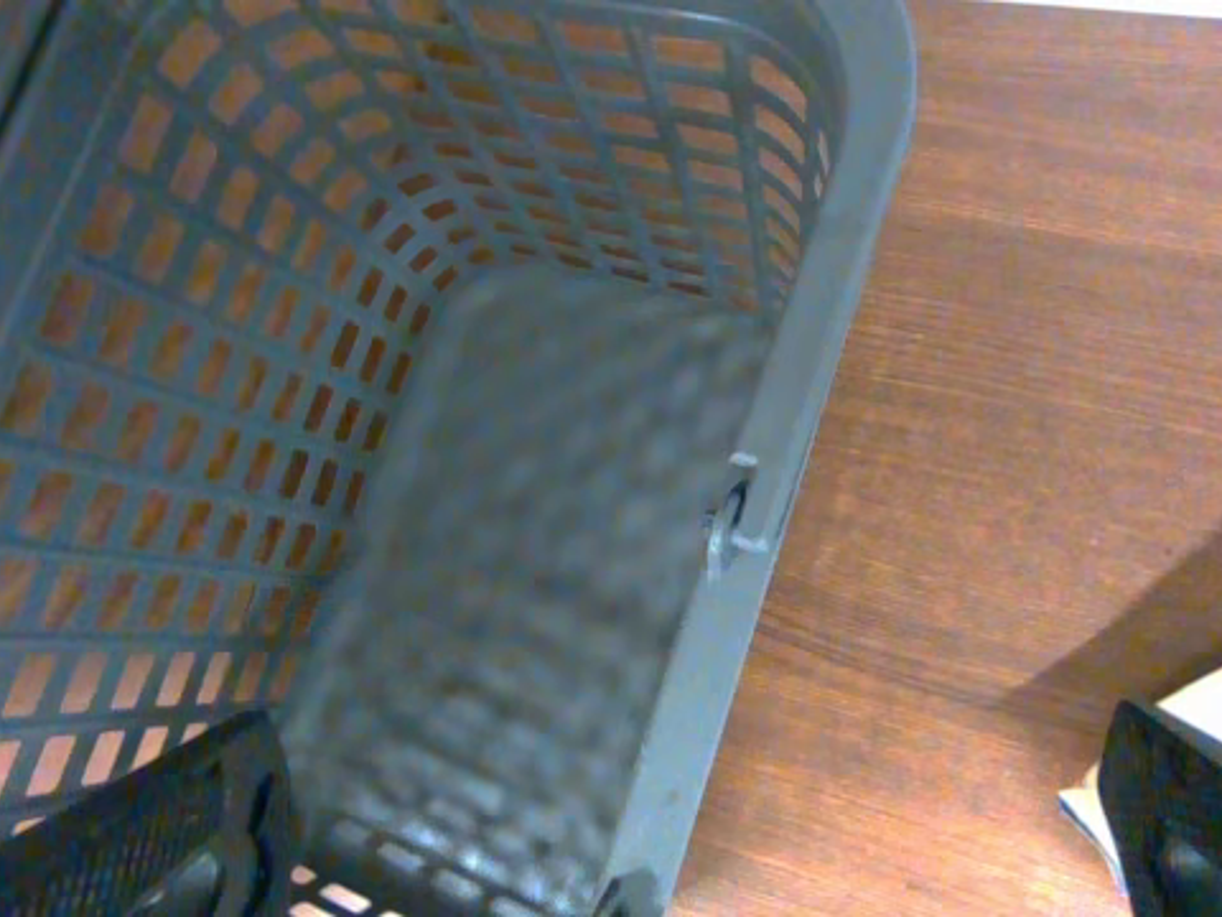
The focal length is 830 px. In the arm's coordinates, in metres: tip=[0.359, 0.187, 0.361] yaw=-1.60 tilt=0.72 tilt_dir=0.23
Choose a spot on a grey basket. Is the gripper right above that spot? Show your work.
Grey basket: at (378, 271)
Spot straight below the gripper: (841, 681)
Error right in the picture ≈ -0.243 m
Error up in the picture ≈ 0.217 m
Picture right, in the arm's axes = (cos(yaw), sin(yaw)) = (cos(-1.60), sin(-1.60)) = (-0.029, -1.000)
Picture up, in the arm's axes = (-sin(yaw), cos(yaw)) = (1.000, -0.029)
Move = error right × picture right + error up × picture up = -0.243 × (-0.029, -1.000) + 0.217 × (1.000, -0.029) = (0.224, 0.237) m
Target = tip + move = (0.359, 0.187) + (0.224, 0.237) = (0.583, 0.424) m
Length of the move = √(0.224² + 0.237²) = 0.326 m
Lined up (within 0.02 m)? 0.326 ≥ 0.02, so no
